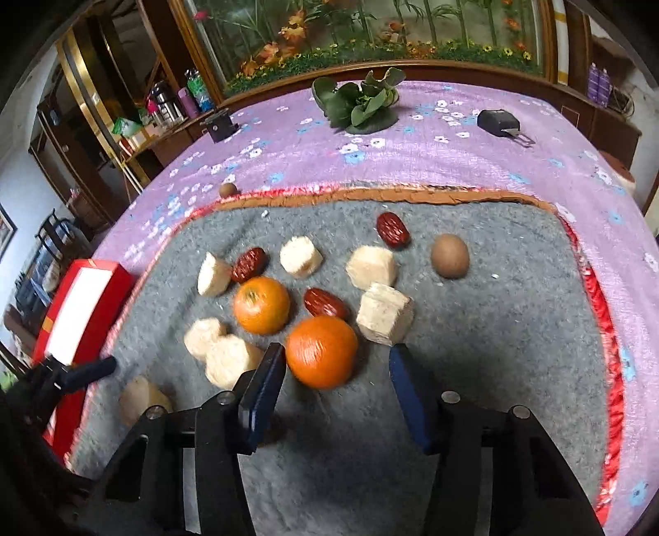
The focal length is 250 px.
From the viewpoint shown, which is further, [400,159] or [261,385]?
[400,159]

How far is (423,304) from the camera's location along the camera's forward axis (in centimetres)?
13.8

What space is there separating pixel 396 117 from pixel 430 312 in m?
0.297

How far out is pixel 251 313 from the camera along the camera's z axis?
13.4 cm

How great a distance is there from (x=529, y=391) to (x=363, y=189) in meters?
0.185

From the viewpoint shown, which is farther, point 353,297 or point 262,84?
point 262,84

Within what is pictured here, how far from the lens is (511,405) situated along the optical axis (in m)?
0.093

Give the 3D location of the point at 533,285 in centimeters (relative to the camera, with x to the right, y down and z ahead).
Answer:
(12.0, 0.1, 12.0)

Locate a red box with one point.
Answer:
(82, 305)

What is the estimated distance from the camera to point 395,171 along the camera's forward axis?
0.706ft

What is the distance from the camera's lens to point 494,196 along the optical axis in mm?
156

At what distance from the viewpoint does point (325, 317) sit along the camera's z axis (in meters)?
0.118

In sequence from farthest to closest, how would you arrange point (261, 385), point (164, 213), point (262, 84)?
1. point (262, 84)
2. point (164, 213)
3. point (261, 385)

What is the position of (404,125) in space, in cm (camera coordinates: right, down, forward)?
(9.2, -21.3, 28.5)

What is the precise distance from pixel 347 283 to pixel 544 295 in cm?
12.6

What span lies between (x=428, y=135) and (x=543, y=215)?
0.182 meters

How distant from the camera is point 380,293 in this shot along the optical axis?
120 mm

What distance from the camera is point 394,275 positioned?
14.3 centimetres
